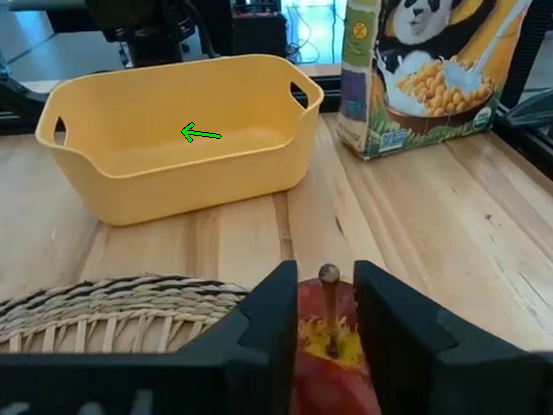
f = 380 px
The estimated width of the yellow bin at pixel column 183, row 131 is 7 in.
